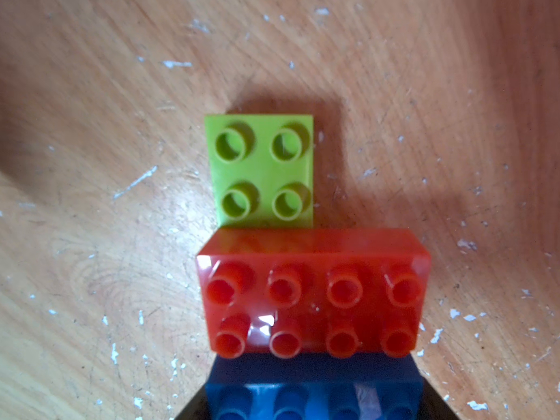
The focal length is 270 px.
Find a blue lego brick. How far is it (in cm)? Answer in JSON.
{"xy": [312, 406], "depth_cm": 8.0}
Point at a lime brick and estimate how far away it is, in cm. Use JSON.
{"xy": [260, 147], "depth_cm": 8.0}
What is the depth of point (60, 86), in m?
0.092
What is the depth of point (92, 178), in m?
0.104
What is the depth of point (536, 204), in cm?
10.9
